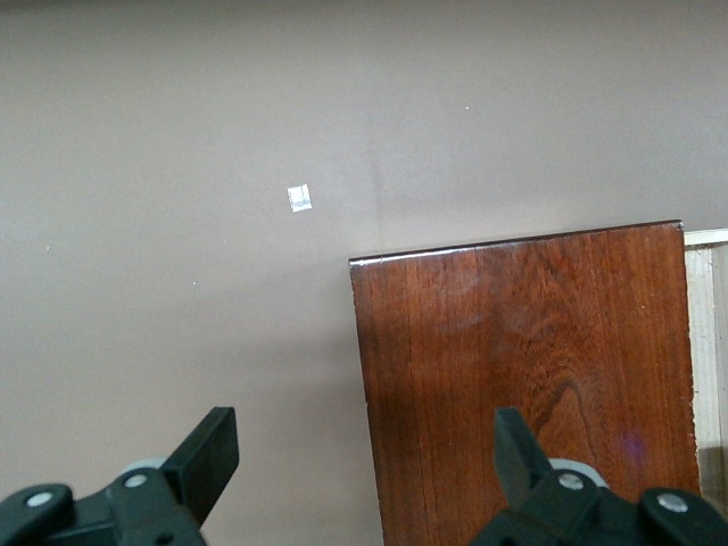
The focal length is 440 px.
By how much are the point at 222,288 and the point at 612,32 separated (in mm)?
576

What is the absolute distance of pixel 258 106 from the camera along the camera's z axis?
21.23 inches

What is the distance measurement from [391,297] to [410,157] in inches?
10.45

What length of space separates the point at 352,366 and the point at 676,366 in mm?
341

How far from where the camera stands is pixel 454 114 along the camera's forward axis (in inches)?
21.30

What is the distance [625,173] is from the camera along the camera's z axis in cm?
54.5

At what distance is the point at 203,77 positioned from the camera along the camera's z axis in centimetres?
53.7

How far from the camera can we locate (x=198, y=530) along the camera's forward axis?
84 millimetres

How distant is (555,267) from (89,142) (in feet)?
1.815

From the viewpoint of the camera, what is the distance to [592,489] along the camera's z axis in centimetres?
10.2

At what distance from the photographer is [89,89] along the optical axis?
538 millimetres

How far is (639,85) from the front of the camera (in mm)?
540

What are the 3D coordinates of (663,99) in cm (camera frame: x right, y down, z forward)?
(36.7, -22.1, 54.1)

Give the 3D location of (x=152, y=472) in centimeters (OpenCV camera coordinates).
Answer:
(-5.6, 5.1, 11.4)

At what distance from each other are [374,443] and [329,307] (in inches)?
9.22

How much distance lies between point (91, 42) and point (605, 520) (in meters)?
0.679

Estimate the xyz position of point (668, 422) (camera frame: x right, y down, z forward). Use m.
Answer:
(0.237, 0.114, 0.344)

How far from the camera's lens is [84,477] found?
566mm
